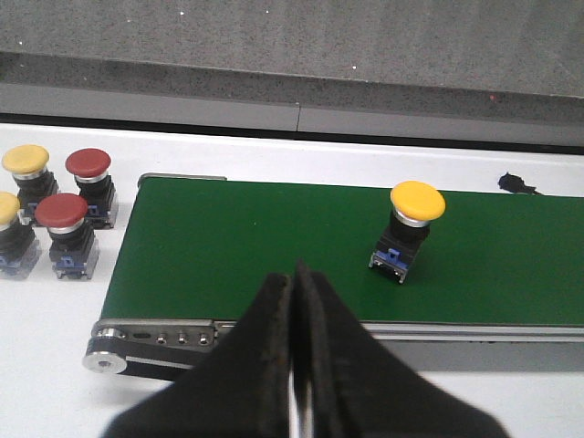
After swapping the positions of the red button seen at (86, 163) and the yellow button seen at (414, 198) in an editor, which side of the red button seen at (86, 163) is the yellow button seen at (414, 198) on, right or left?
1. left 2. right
1
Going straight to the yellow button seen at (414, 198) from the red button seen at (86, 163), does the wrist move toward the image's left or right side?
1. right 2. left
1
